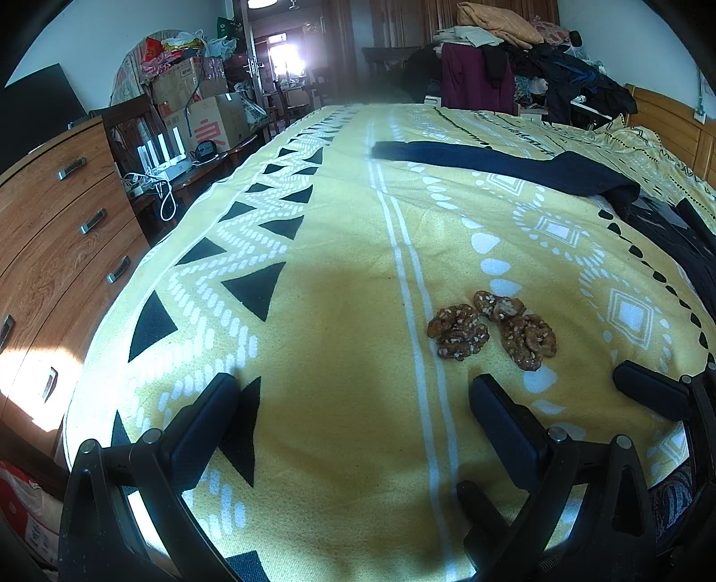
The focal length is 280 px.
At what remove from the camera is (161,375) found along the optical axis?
97mm

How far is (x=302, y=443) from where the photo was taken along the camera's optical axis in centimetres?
7.9

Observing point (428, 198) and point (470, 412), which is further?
point (428, 198)

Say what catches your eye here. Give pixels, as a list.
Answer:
- bed (339, 340)

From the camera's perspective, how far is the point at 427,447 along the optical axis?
7.6 centimetres

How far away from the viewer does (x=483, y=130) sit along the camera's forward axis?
51.7cm

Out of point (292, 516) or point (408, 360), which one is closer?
point (292, 516)

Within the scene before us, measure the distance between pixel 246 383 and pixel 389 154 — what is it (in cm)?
28.0

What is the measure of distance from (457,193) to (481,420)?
174mm

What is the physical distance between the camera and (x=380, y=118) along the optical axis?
1.855ft

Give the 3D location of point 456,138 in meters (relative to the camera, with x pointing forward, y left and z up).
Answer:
(0.408, -0.179, 0.287)

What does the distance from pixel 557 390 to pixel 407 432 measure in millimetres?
62

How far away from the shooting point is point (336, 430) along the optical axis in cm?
8.2

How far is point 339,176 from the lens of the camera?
0.225 m

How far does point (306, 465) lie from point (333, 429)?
0.015 metres

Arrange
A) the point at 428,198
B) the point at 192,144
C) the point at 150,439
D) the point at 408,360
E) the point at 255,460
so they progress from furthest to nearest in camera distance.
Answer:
the point at 192,144
the point at 428,198
the point at 408,360
the point at 255,460
the point at 150,439

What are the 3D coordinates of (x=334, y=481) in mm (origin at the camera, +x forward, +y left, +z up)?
(71, 7, -55)

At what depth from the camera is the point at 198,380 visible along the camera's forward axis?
95 mm
